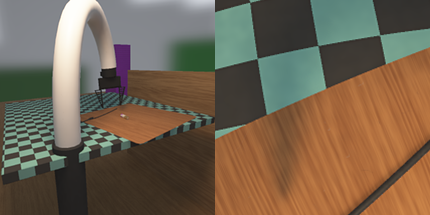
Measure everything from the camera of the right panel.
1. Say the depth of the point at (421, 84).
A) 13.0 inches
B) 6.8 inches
B) 6.8 inches
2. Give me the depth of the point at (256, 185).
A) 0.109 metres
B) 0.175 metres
B) 0.175 metres
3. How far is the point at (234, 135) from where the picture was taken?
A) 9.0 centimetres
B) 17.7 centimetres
B) 17.7 centimetres
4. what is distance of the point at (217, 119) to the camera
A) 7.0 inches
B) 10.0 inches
A) 7.0 inches
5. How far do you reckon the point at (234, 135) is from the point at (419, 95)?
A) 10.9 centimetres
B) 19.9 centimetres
A) 10.9 centimetres
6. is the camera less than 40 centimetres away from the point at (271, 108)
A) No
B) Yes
B) Yes
